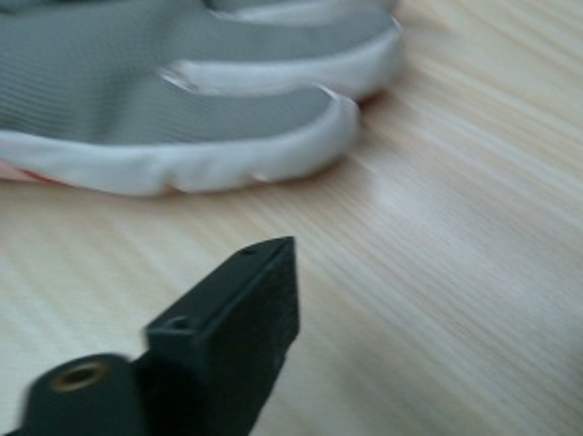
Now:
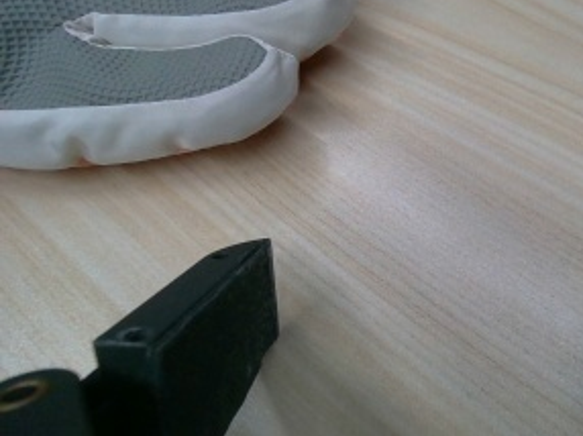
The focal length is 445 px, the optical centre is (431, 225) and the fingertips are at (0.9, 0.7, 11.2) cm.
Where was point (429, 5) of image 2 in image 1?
[466, 48]
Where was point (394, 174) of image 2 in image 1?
[436, 204]
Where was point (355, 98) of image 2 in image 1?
[401, 135]
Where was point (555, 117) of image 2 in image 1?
[578, 156]
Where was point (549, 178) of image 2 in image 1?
[571, 211]
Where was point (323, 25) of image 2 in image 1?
[378, 73]
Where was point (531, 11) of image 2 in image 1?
[557, 56]
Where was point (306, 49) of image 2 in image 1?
[364, 94]
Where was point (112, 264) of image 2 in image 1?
[193, 277]
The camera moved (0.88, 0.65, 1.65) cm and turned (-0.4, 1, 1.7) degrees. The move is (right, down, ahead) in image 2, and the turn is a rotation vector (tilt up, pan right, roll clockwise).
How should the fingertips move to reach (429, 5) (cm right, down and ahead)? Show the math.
Same point in image 1: (466, 48)
Lens distortion: small
With the camera's turn undone = (466, 48) rotated by (0.4, -1, -1.7) degrees = (453, 44)
Parallax in y = 44 - 5 = 39 px
Pixels from centre = 44 - 225 = -181 px
Depth = (focal length · move down - pixels from centre · move ahead) / parallax = (445 · 0.65 - (-181) · 1.65) / 39 = (289.25 - (-298.65)) / 39 = 587.9 / 39 = 15.1 cm
Right of the camera = (x - centre x) · depth / focal length = (429 - 431) · 15.1 / 445 = -0.1 cm
Down from the camera = (y - centre y) · depth / focal length = (5 - 225) · 15.1 / 445 = -7.5 cm
From the fingertips = (right, down, depth) - fingertips = (-0.1, -7.5, 15.1) - (0.9, 0.7, 11.2) = (-1.0, -8.2, 3.9) cm
Would closing now pinch that exact spot? no
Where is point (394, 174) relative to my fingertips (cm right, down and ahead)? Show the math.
Same point in image 1: (436, 204)
Lens distortion: small
With the camera's turn undone = (436, 204) rotated by (0.4, -1, -1.7) degrees = (428, 201)
Parallax in x = 428 - 394 = 34 px
Pixels from centre = 428 - 431 = -3 px
Depth = (focal length · move right - pixels from centre · move ahead) / parallax = (445 · 0.88 - (-3) · 1.65) / 34 = (391.6 - (-4.95)) / 34 = 396.55 / 34 = 11.7 cm
Right of the camera = (x - centre x) · depth / focal length = (394 - 431) · 11.7 / 445 = -1.0 cm
Down from the camera = (y - centre y) · depth / focal length = (174 - 225) · 11.7 / 445 = -1.3 cm
From the fingertips = (right, down, depth) - fingertips = (-1.0, -1.3, 11.7) - (0.9, 0.7, 11.2) = (-1.9, -2.0, 0.5) cm
Would closing now pinch that exact spot? maybe
